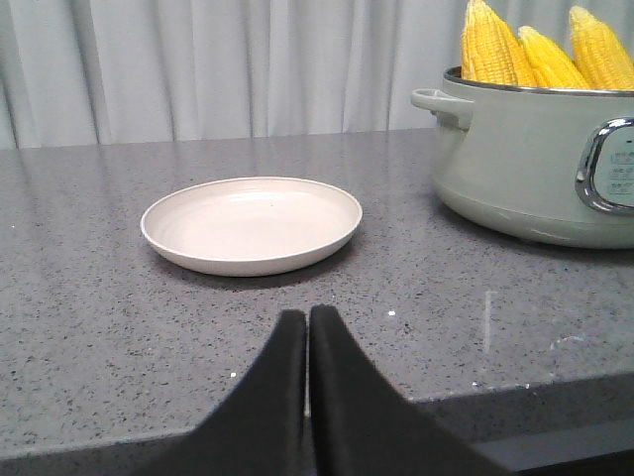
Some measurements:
Prompt: Estimate the distance between the fingertips and the electric pot. Roughly is fine. Use a full sentence.
Response: From the end effector fingertips to the electric pot it is 0.33 meters.

